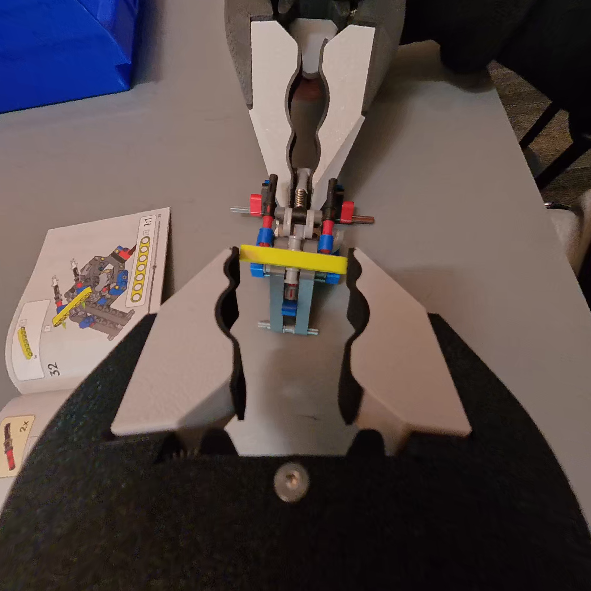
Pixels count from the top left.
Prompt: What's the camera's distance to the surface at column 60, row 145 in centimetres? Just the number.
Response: 26.0

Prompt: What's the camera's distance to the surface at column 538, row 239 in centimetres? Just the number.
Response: 19.6

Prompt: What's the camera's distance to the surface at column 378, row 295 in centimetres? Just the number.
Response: 10.2

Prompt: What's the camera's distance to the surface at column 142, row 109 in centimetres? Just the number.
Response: 26.3

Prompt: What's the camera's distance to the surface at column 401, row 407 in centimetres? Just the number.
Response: 6.8

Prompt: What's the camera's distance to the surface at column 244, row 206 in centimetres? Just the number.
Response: 22.5

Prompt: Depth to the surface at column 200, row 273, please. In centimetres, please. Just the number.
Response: 11.3

